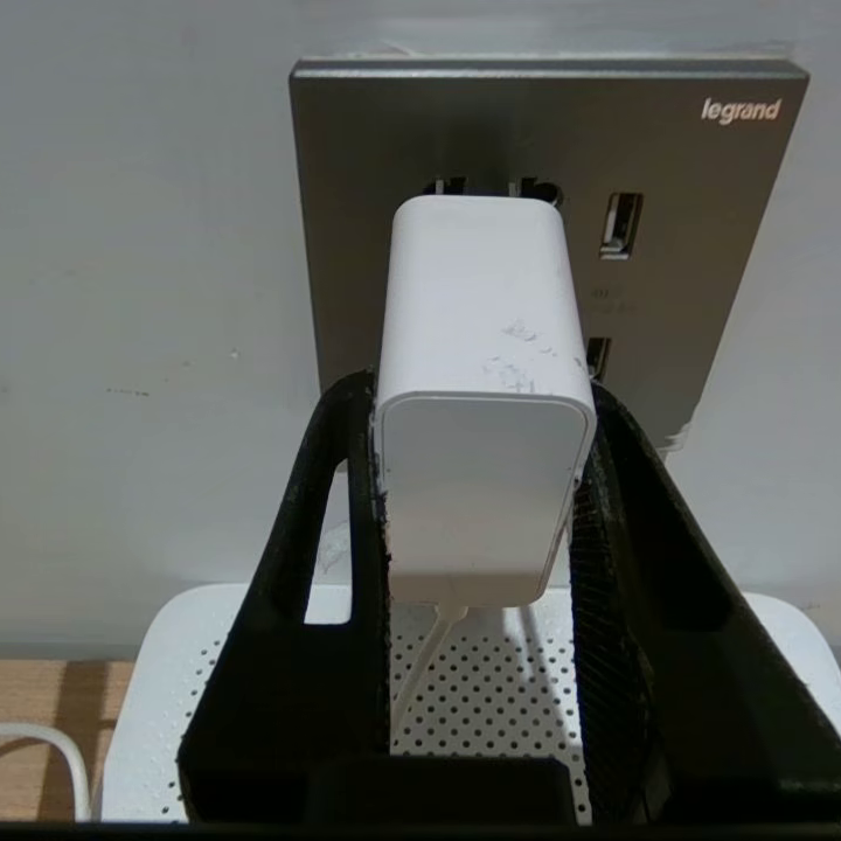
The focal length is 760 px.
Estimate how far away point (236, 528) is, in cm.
21.6
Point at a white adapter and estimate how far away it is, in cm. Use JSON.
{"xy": [473, 504], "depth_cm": 11.7}
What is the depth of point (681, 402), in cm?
17.0
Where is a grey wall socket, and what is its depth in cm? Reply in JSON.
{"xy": [707, 257], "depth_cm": 14.4}
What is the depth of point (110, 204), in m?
0.149
